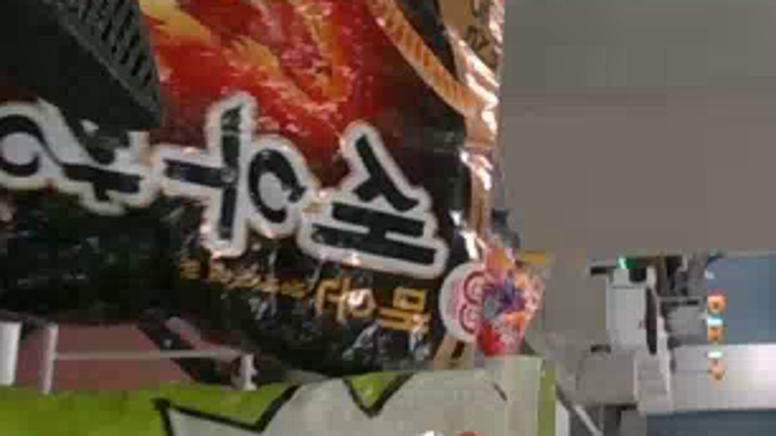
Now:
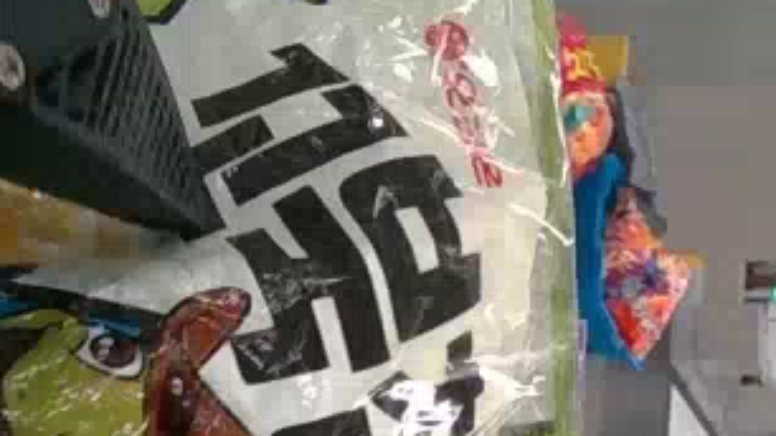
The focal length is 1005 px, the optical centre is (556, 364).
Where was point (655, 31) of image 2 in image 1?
[502, 59]
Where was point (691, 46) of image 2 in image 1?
[536, 74]
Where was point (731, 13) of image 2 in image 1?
[573, 44]
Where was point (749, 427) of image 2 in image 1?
[600, 392]
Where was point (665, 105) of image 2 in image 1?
[514, 127]
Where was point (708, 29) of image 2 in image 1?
[552, 58]
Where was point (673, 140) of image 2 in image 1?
[522, 157]
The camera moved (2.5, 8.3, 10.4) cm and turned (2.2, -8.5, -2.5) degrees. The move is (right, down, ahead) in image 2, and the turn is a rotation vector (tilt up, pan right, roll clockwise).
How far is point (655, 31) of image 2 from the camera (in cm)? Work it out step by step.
Same point in image 1: (502, 59)
Lens distortion: small
Without the rotation = (502, 59) rotated by (-2.2, 8.5, 2.5) degrees = (664, 101)
Parallax in y = 101 − 31 = 70 px
Pixels from centre = 101 − 364 = -263 px
Depth = (focal length × move down − pixels from centre × move ahead) ÷ parallax = (1005 × 8.3 − (-263) × 10.4) ÷ 70 = (8341.5 − (-2735.2)) ÷ 70 = 11076.7 ÷ 70 = 158.2 cm
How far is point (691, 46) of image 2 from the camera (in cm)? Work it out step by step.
Same point in image 1: (536, 74)
Lens distortion: small
Without the rotation = (536, 74) rotated by (-2.2, 8.5, 2.5) degrees = (697, 116)
Parallax in y = 116 − 46 = 70 px
Pixels from centre = 116 − 364 = -248 px
Depth = (focal length × move down − pixels from centre × move ahead) ÷ parallax = (1005 × 8.3 − (-248) × 10.4) ÷ 70 = (8341.5 − (-2579.2)) ÷ 70 = 10920.7 ÷ 70 = 156.0 cm
